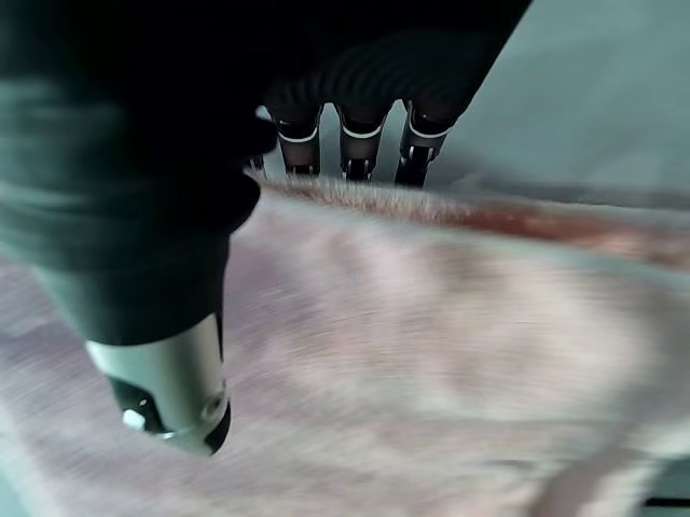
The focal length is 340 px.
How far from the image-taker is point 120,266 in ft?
0.191

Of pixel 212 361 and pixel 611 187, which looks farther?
pixel 611 187

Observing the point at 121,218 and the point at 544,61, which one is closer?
the point at 121,218

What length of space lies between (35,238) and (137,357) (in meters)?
0.029

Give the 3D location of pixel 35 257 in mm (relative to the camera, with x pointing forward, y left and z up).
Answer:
(57, 48, 3)

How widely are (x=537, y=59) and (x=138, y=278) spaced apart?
0.676 feet

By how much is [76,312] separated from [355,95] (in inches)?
3.04

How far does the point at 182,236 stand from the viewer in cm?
6.1

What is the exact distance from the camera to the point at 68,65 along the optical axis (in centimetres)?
4.0

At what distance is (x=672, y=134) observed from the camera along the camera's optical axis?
0.176 m

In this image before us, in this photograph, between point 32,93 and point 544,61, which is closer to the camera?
point 32,93

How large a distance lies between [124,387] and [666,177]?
0.880ft

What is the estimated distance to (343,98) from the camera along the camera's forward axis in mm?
85

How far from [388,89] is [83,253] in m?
0.074

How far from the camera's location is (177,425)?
8.4 cm

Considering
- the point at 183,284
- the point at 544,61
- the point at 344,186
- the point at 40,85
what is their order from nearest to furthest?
the point at 40,85 → the point at 183,284 → the point at 344,186 → the point at 544,61

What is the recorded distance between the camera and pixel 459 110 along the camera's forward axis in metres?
0.104

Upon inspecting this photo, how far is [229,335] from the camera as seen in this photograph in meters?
0.160

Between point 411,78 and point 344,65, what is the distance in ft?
0.059

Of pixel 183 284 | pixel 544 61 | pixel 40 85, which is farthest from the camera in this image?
pixel 544 61

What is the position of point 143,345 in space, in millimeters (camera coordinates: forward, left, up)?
(68, 37, -14)

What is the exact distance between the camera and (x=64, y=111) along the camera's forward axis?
0.144 feet

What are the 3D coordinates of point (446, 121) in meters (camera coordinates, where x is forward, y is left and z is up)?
(0.108, -0.038, 0.049)
